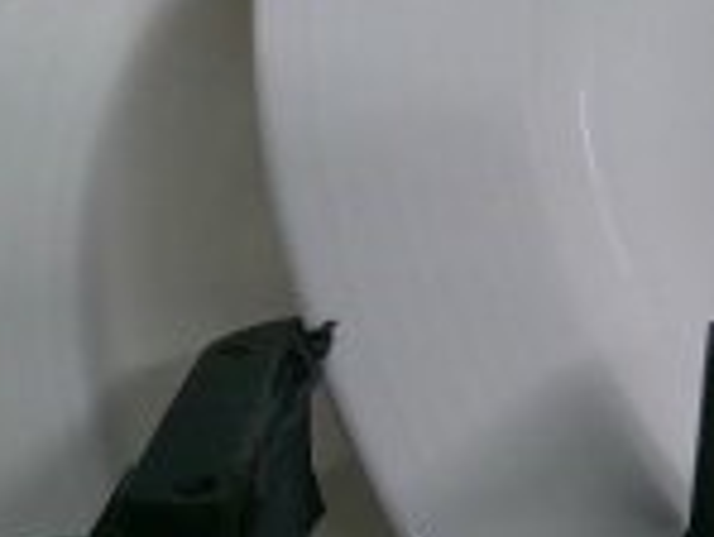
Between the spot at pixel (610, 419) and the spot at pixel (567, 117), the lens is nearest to the spot at pixel (610, 419).
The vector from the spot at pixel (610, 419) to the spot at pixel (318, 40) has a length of five centimetres.
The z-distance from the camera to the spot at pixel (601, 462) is ten centimetres.
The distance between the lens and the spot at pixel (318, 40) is ten centimetres.
